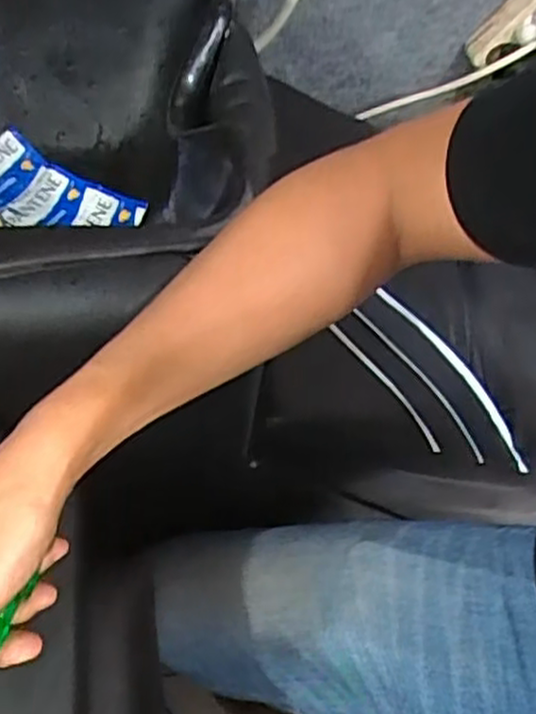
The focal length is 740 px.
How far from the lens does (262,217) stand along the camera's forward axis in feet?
1.370

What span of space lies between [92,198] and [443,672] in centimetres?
53.3

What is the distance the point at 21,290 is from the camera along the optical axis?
1.473 ft

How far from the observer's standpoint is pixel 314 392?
2.051 ft

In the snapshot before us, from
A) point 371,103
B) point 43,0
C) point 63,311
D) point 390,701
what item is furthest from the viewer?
point 371,103

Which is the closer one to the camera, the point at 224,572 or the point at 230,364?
the point at 230,364

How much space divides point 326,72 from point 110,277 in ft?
2.048

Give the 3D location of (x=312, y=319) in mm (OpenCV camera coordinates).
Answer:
(26, -21, 434)

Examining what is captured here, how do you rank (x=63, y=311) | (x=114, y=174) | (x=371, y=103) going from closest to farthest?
(x=63, y=311) < (x=114, y=174) < (x=371, y=103)

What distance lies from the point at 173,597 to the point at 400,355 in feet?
0.993

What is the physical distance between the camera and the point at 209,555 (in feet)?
2.166

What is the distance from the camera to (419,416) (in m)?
0.685

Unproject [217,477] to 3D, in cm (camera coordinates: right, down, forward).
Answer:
(-4.4, 10.5, 63.8)

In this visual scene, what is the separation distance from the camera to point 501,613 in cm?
52.9

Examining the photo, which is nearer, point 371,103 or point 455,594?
point 455,594

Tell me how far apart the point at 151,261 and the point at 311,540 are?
0.288 m

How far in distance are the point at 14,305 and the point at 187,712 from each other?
75.1 cm

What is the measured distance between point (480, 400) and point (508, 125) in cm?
38.6

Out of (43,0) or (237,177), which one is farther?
(43,0)

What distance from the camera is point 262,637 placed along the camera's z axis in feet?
1.954

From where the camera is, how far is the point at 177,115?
62.3cm

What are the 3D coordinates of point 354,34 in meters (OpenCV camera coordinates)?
(0.105, -0.398, 0.946)

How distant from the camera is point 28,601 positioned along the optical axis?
0.381 meters
